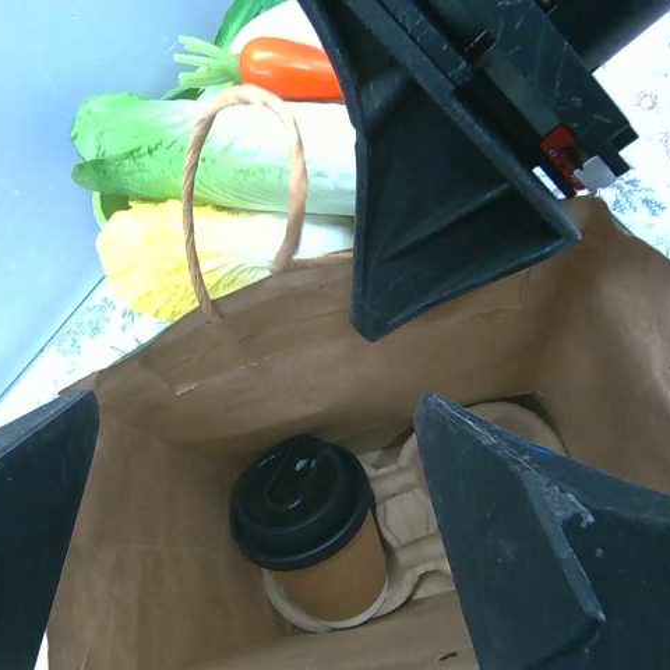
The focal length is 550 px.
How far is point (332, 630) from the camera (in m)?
0.34
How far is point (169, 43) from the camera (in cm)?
50.0
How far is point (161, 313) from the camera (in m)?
0.42
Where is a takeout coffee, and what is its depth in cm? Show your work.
Position in the image: (302, 503)
Edge pixels: (255, 463), (385, 588)
Size in the image = sqrt((385 - 255)**2 + (588 - 463)**2) = 180 px
Physical size ~ 11.2 cm
Distance = focal length * physical size / size in the image = 550 * 11.2 / 180 = 34.2 cm
